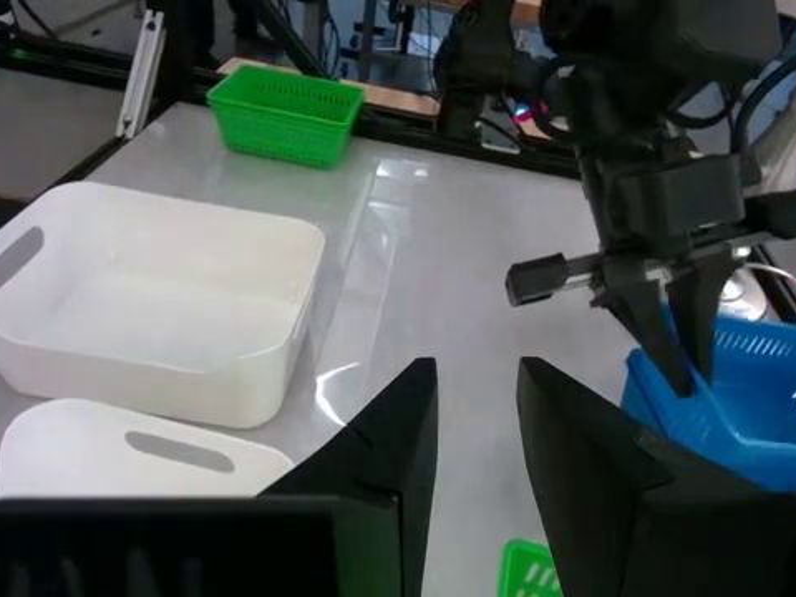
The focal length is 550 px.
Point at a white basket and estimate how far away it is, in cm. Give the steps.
Location: (87, 448)
Edge pixels: (0, 449), (270, 447)
Span in pixels = sqrt((270 - 0)^2 + (449 - 447)^2) = 270 px
Actual span ≈ 12.1 cm
Distance = focal length * actual span / span in pixels = 550 * 12.1 / 270 = 24.6 cm
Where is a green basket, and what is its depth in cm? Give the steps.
Location: (274, 121)
Edge pixels: (208, 101), (350, 128)
Span in pixels = sqrt((350 - 208)^2 + (128 - 101)^2) = 145 px
Actual span ≈ 15.5 cm
Distance = focal length * actual span / span in pixels = 550 * 15.5 / 145 = 58.8 cm
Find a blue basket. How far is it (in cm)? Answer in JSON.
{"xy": [791, 420], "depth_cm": 38.8}
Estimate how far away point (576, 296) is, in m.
0.529
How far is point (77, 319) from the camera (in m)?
0.393
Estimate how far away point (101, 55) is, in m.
0.708
